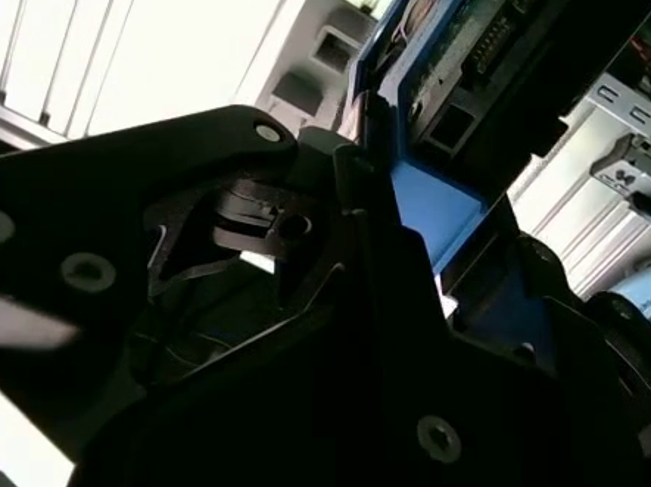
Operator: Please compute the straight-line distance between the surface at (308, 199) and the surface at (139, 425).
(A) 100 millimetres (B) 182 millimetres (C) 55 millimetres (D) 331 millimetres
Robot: C
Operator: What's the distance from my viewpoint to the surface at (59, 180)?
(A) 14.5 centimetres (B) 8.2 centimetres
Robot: B
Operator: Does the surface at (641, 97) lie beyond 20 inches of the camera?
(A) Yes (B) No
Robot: B
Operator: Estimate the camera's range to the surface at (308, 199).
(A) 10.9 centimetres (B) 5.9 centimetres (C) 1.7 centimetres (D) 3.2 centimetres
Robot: A
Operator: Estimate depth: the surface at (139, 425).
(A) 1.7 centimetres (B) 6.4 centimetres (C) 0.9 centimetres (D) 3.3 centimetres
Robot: B
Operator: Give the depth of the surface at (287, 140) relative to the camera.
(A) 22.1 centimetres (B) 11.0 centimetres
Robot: B
